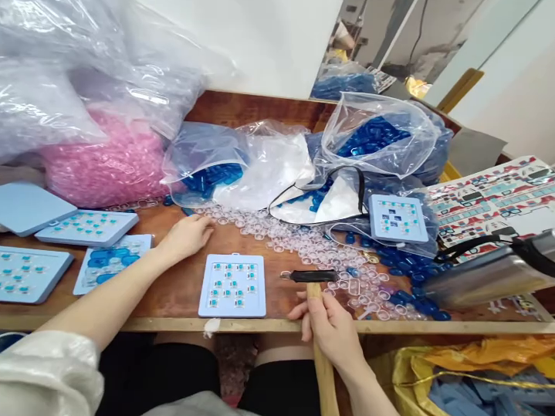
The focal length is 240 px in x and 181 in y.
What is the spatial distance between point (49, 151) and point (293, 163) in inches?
18.91

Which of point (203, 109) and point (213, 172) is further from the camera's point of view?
point (203, 109)

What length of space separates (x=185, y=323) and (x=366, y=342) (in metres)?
0.516

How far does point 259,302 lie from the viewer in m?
0.360

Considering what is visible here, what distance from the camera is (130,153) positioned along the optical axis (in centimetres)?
42.6

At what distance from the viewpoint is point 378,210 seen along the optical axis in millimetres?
518

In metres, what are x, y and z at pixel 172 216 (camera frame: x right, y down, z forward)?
(-0.219, 0.023, 0.494)

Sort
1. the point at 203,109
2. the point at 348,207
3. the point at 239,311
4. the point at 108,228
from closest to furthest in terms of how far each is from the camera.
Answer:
1. the point at 239,311
2. the point at 108,228
3. the point at 348,207
4. the point at 203,109

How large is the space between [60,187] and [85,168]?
0.082 metres

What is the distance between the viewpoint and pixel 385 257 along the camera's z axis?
496 mm

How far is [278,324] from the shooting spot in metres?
0.350

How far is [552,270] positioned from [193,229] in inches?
18.51

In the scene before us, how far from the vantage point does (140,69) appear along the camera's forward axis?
480mm

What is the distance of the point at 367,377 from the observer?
284mm

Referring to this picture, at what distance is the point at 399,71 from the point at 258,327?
5.952 metres

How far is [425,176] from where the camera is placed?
23.29 inches

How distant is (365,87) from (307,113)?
279mm

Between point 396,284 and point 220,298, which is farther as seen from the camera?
point 396,284

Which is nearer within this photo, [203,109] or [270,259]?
[270,259]

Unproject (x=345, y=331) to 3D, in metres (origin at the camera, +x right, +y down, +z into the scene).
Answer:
(0.086, 0.208, 0.309)

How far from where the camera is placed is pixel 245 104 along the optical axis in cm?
71.8

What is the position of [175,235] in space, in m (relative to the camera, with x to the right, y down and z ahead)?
(-0.161, 0.059, 0.372)

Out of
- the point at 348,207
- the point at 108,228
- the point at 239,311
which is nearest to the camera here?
the point at 239,311
